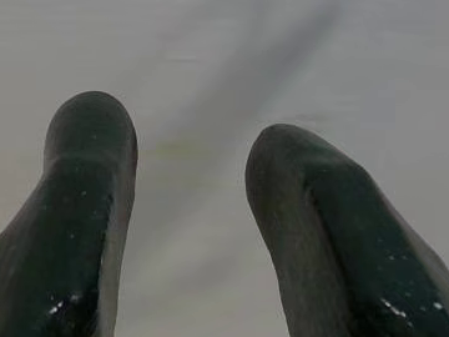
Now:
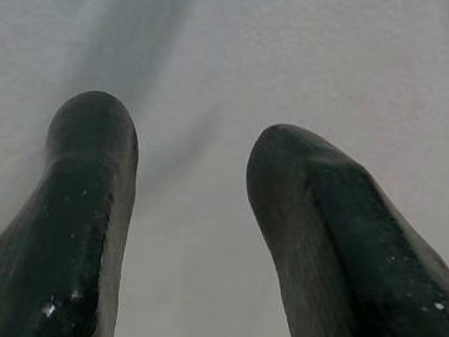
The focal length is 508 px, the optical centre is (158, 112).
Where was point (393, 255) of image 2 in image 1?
on the gripper
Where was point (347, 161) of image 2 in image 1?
on the gripper
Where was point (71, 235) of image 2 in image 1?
on the gripper
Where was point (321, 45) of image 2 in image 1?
out of view
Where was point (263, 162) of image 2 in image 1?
on the gripper
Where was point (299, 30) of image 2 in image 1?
out of view
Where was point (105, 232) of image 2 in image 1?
on the gripper
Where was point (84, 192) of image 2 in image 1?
on the gripper
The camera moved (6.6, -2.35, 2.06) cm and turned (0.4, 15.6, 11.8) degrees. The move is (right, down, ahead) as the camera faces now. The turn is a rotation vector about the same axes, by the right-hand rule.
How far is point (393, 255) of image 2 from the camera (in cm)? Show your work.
Same point in image 1: it moves with the camera, so can't triangulate
Depth by eye ≈ 6.1 cm
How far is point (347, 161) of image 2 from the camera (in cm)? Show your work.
Same point in image 1: it moves with the camera, so can't triangulate
Depth by eye ≈ 7.7 cm
